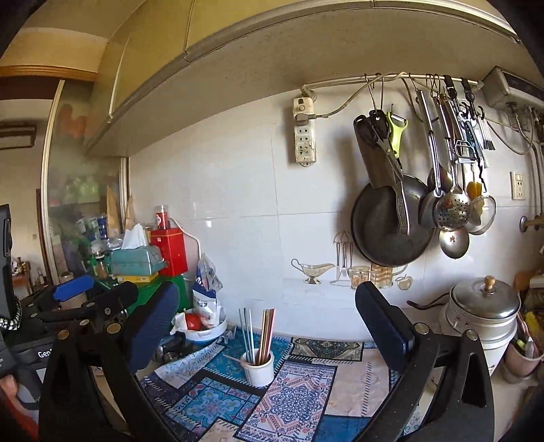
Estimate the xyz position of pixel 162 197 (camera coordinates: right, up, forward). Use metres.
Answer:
(-0.476, 0.125, 0.881)

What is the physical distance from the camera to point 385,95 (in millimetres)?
446

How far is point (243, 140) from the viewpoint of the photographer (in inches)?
26.09

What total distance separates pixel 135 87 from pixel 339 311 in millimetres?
935

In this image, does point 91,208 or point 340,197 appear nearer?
point 340,197

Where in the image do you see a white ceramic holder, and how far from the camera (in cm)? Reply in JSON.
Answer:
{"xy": [259, 370], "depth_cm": 46.5}

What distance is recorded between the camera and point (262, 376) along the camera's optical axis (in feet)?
1.55

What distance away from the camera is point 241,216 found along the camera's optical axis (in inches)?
27.70

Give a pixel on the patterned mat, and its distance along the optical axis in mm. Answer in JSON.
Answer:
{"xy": [299, 401], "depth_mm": 405}

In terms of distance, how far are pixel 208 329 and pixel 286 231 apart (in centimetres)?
45.2

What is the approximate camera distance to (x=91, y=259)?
735mm

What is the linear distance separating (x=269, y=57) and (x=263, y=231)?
509mm

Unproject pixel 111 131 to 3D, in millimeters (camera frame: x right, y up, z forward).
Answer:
(-612, 369, 599)

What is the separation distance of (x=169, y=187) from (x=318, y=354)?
35.11 inches

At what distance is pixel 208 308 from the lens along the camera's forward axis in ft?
2.19

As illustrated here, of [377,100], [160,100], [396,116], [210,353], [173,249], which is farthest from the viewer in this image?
[173,249]

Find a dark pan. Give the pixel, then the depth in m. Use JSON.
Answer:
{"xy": [388, 228], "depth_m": 0.440}

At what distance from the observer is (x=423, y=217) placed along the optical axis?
0.40 metres

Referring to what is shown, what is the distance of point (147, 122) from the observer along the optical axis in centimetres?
63.6

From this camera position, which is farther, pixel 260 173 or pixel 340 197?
pixel 260 173

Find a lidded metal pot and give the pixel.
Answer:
(483,309)
